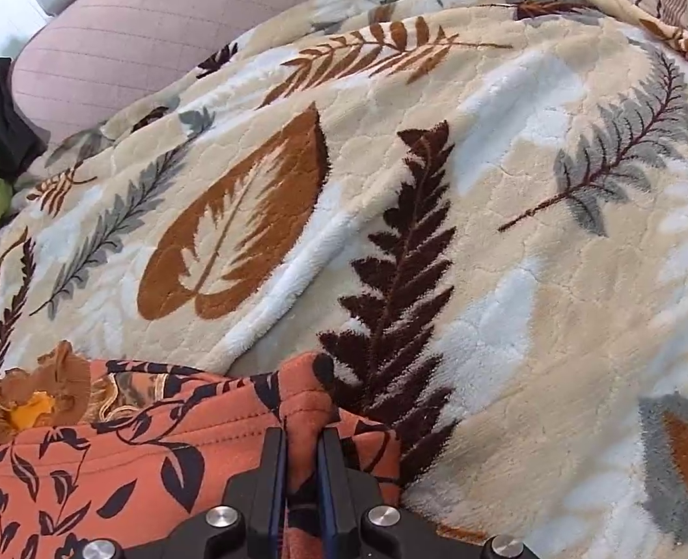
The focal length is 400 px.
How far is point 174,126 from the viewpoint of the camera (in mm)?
337

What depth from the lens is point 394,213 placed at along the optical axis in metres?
0.203

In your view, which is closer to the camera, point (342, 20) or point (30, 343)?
point (30, 343)

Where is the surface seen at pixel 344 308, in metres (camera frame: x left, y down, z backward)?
(0.000, 0.013, -0.185)

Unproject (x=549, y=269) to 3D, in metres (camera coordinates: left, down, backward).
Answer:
(-0.090, -0.007, -0.159)

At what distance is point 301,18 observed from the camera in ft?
1.149

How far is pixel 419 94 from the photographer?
0.245 m

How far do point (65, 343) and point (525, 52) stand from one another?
37.5 centimetres

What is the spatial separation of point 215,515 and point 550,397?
0.121 m

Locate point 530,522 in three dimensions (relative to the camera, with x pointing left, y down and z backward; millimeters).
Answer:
(-67, 80, -108)

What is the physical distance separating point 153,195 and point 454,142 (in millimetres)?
230

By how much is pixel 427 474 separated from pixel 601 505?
6.8 cm

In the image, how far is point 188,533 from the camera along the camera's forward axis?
0.062m

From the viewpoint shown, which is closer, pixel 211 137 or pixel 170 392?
pixel 170 392

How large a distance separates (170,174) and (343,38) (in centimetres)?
19.8

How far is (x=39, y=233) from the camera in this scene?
0.343 metres

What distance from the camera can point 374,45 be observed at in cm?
30.0

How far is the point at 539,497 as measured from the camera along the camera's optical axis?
112 mm

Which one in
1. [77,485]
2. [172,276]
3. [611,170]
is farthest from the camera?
[172,276]

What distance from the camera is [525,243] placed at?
0.169 m

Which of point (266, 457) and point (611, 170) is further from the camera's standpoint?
point (611, 170)

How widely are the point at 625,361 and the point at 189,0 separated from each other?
49.0 centimetres

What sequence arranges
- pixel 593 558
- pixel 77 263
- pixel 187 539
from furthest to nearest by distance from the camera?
1. pixel 77 263
2. pixel 593 558
3. pixel 187 539
